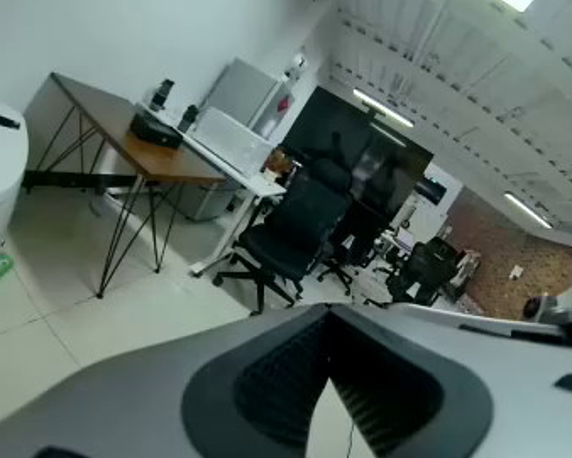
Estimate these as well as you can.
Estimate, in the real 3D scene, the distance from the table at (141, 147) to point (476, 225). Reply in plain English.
It comes to 5.23 m.

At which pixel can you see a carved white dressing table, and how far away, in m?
I can't tell, because I don't see any carved white dressing table.

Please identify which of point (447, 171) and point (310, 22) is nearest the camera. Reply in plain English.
Point (310, 22) is in front.

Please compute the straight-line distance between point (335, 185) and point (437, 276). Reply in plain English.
My estimate is 1.43 m.

